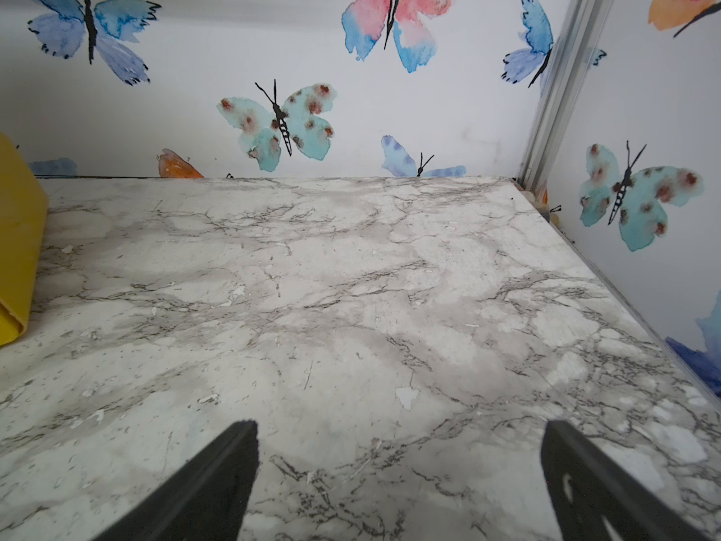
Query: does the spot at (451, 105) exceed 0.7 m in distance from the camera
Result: no
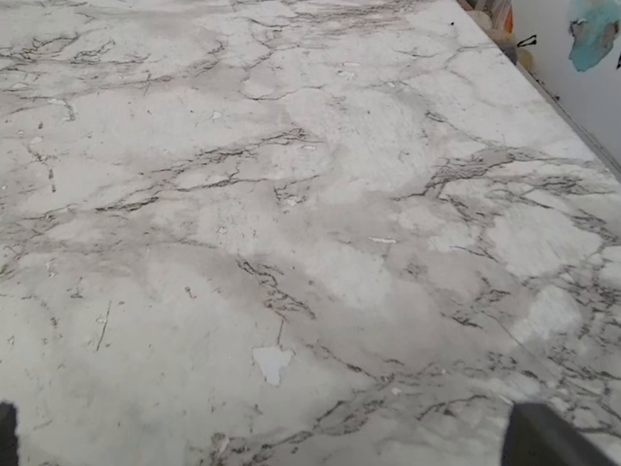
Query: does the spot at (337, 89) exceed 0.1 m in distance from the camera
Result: yes
